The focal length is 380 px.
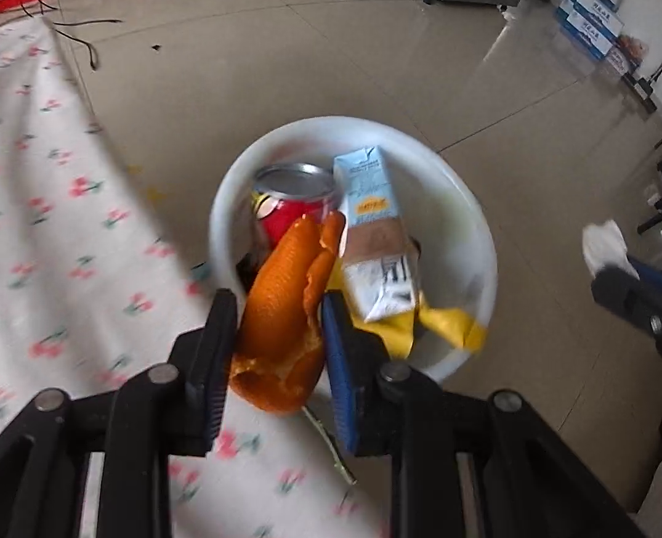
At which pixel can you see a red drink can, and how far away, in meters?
(289, 205), 0.216 meters

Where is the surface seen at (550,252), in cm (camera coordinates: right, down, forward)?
(49.8, -1.7, 75.8)

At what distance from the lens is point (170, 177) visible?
0.535 m

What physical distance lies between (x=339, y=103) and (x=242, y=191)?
0.598 meters

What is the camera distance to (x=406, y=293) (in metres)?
0.213

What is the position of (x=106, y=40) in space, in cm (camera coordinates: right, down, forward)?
(-48.4, -49.0, 61.1)

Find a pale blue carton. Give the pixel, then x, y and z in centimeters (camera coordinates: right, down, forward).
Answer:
(372, 227), at (2.4, -2.3, 21.1)

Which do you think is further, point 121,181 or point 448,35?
point 448,35

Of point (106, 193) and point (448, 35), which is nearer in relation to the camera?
point (106, 193)

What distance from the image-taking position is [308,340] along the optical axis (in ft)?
0.369

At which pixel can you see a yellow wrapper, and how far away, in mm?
(449, 328), 218 mm

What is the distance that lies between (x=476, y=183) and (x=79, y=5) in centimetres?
107.7

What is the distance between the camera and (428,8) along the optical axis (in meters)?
1.138

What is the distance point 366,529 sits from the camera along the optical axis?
0.484ft

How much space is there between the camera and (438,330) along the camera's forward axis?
224mm

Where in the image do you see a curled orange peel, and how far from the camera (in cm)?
[283, 313], 11.1 cm

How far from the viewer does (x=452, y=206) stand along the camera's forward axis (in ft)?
0.896

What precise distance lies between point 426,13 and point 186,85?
97.7cm

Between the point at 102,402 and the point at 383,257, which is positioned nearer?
the point at 102,402

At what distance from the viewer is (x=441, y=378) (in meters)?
0.205

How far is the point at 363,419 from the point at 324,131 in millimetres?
219
